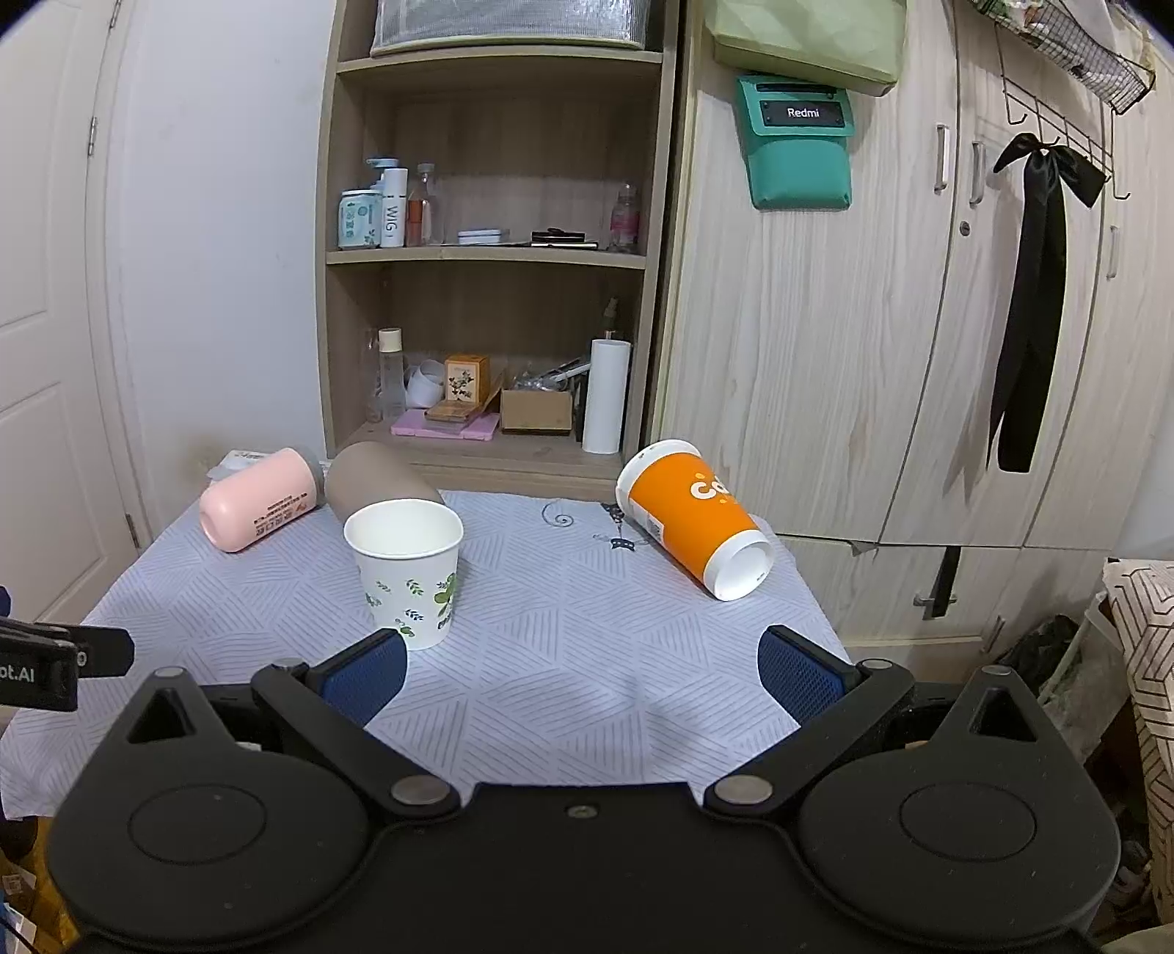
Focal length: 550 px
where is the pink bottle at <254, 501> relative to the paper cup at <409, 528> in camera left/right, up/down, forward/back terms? left by 15.7 centimetres, up by 1.9 centimetres, forward by 5.0 centimetres
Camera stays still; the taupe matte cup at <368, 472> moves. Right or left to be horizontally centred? right
